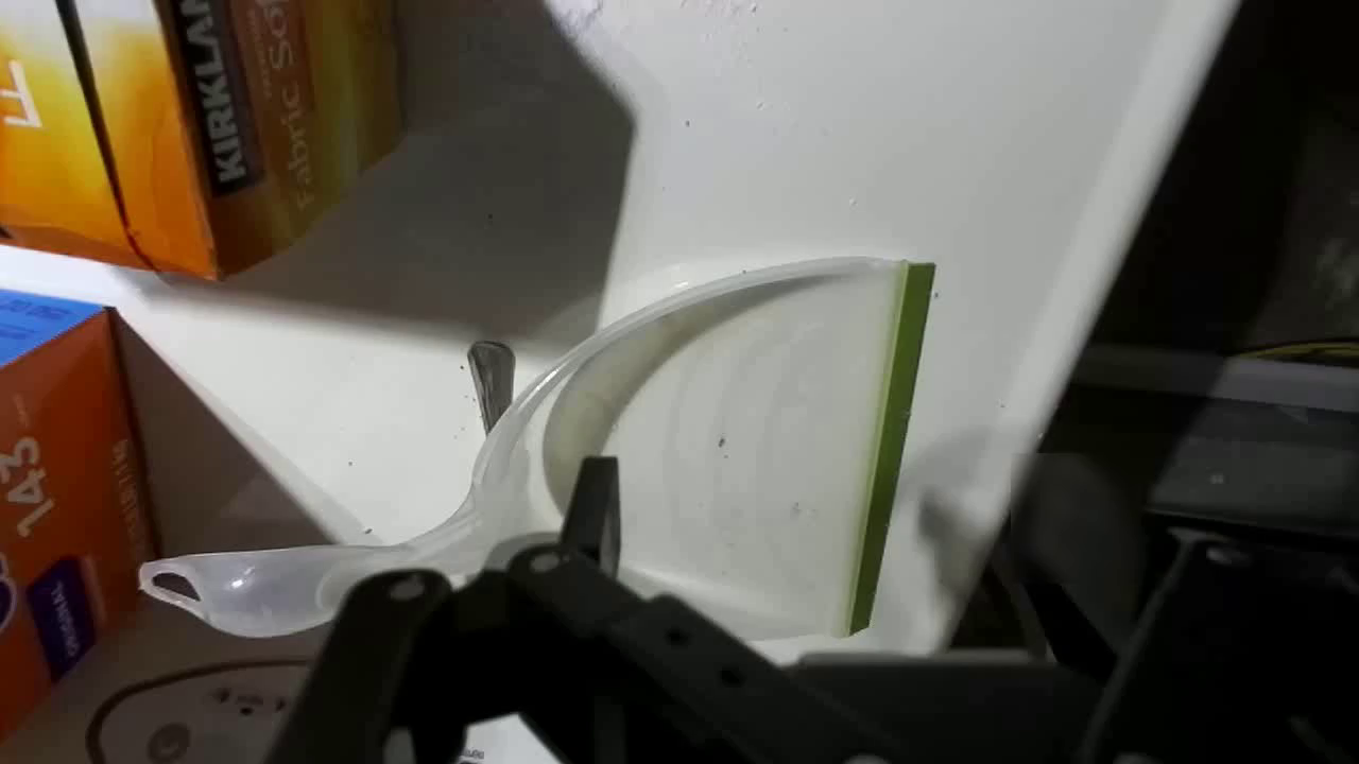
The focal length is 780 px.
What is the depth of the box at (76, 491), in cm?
38.2
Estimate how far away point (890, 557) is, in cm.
39.5
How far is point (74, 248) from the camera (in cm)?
19.7
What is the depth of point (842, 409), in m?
0.354
